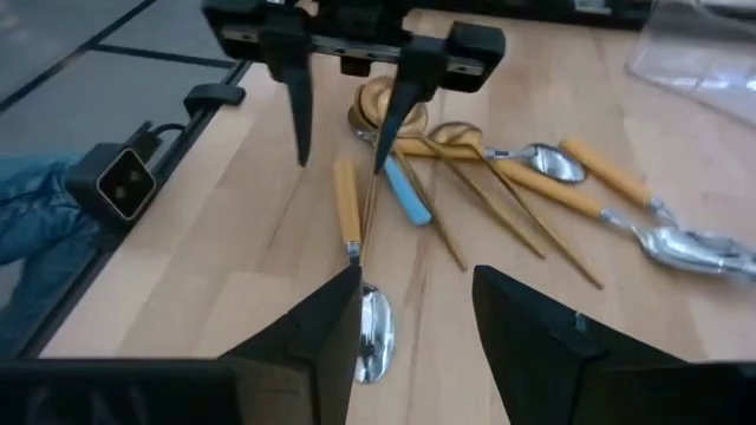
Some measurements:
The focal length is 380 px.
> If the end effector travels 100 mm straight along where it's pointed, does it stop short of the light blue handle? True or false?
True
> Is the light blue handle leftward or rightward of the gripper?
Right
